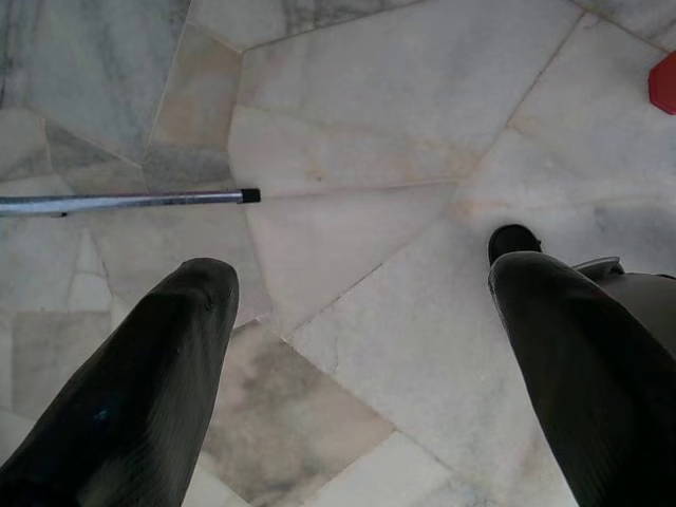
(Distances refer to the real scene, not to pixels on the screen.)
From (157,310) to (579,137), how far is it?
0.637 meters

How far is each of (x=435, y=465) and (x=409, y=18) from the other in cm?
67.9

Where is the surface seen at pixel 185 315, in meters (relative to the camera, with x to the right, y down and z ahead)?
(-0.026, 0.011, 0.072)

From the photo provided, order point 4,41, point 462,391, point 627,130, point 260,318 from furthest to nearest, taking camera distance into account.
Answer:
1. point 4,41
2. point 260,318
3. point 462,391
4. point 627,130

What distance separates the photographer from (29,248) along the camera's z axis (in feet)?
2.808

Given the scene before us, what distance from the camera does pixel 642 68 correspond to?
0.548 metres

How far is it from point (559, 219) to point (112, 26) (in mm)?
793

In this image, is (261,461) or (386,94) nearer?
(386,94)

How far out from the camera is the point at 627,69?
1.811 feet

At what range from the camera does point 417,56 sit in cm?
61.1

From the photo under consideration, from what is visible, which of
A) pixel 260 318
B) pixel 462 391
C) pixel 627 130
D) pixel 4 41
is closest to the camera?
pixel 627 130

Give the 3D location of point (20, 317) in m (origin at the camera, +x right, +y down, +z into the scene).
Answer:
(-0.673, 0.135, 0.891)

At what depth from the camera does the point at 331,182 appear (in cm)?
66.6

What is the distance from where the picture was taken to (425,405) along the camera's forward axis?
669mm

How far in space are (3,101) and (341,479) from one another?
0.948 m

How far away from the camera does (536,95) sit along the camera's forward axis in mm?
581

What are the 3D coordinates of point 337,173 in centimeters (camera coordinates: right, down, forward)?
(-0.6, -12.3, 66.3)

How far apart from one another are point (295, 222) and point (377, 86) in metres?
0.243

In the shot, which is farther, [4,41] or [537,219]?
[4,41]

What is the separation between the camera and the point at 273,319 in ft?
2.362

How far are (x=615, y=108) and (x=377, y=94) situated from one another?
32.0 cm

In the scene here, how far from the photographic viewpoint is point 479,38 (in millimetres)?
588

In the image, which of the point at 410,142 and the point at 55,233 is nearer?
the point at 410,142
